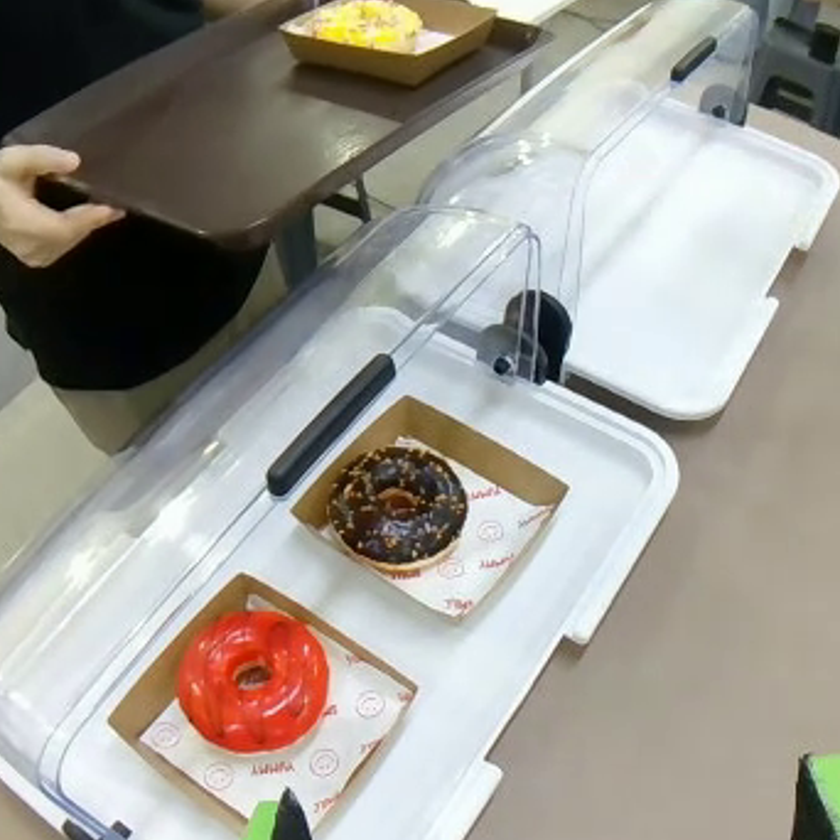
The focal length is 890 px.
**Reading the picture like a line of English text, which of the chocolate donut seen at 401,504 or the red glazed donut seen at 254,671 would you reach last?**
The chocolate donut

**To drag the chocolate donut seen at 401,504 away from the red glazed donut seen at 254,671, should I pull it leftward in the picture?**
No

